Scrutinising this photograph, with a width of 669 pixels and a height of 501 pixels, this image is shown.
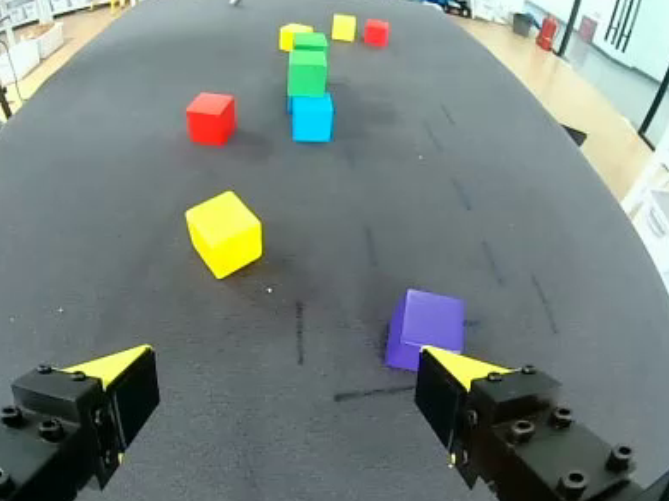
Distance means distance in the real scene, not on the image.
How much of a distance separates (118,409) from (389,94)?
353 millimetres

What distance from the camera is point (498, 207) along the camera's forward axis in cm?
25.4

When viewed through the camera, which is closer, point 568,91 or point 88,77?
point 88,77

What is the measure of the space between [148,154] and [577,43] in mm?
4295

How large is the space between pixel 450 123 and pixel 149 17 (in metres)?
0.549

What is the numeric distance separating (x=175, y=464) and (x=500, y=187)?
0.287 metres

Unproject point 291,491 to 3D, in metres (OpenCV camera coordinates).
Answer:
(-0.016, 0.106, 0.131)

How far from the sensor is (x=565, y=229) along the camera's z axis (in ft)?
0.815

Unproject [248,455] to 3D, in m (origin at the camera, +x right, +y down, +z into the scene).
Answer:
(-0.036, 0.092, 0.139)

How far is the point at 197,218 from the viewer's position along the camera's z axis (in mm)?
180

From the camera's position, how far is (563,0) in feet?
8.601

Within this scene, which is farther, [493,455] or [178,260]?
[178,260]

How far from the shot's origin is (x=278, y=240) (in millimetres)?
215

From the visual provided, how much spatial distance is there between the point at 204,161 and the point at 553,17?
4.408m

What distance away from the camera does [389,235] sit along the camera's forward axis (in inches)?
8.92

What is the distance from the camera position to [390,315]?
19.2 cm

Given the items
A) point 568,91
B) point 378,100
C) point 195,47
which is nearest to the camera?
point 378,100

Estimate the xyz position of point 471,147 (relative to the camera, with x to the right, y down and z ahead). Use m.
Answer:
(0.124, -0.090, 0.299)

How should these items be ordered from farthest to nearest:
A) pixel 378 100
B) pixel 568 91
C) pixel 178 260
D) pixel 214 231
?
pixel 568 91 > pixel 378 100 > pixel 178 260 > pixel 214 231

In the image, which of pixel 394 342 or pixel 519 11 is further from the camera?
pixel 519 11

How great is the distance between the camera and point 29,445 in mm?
42

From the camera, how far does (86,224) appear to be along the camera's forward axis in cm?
20.5

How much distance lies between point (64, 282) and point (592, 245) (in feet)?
1.258
